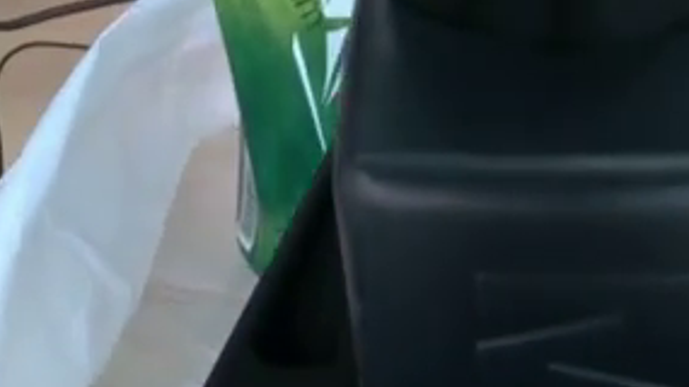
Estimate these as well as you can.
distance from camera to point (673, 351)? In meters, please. 0.061
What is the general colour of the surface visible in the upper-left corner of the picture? Light brown or tan
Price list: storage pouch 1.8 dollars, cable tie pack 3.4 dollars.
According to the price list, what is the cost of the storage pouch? 1.8 dollars
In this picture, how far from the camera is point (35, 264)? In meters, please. 0.221
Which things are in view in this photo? A large black object, a shiny green item, a white plastic-like sheet and dark cords on a tan surface are in view.
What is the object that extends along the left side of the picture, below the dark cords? A white, translucent plastic-like sheet or bag
